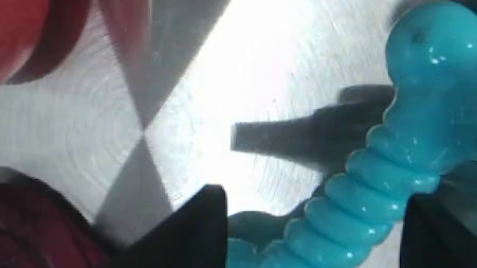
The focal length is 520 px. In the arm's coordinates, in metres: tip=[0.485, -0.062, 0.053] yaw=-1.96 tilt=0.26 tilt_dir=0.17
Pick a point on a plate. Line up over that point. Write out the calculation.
Plate: pixel (212, 75)
Where the gripper would land: (323, 196)
Offset right in the image: about -0.044 m
Offset up in the image: about 0.031 m
Image right, in the arm's axes = (cos(yaw), sin(yaw)) = (cos(-1.96), sin(-1.96)) = (-0.379, -0.925)
Image up, in the arm's axes = (-sin(yaw), cos(yaw)) = (0.925, -0.379)
Move = offset right * image right + offset up * image up = -0.044 * (-0.379, -0.925) + 0.031 * (0.925, -0.379) = (0.045, 0.029) m
Goal = tip + move = (0.485, -0.062) + (0.045, 0.029) = (0.530, -0.033) m
Distance to move = sqrt(0.045^2 + 0.029^2) = 0.054 m
Already lined up (within 0.02 m)? 0.054 >= 0.02, so no
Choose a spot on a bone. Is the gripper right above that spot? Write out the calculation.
Bone: pixel (390, 171)
Where the gripper would land: (323, 196)
Offset right in the image: about 0.019 m
Offset up in the image: about 0.010 m
Image right, in the arm's axes = (cos(yaw), sin(yaw)) = (cos(-1.96), sin(-1.96)) = (-0.379, -0.925)
Image up, in the arm's axes = (-sin(yaw), cos(yaw)) = (0.925, -0.379)
Move = offset right * image right + offset up * image up = 0.019 * (-0.379, -0.925) + 0.010 * (0.925, -0.379) = (0.002, -0.021) m
Goal = tip + move = (0.485, -0.062) + (0.002, -0.021) = (0.487, -0.083) m
Distance to move = sqrt(0.002^2 + (-0.021)^2) = 0.021 m
Lined up (within 0.02 m)? 0.021 >= 0.02, so no
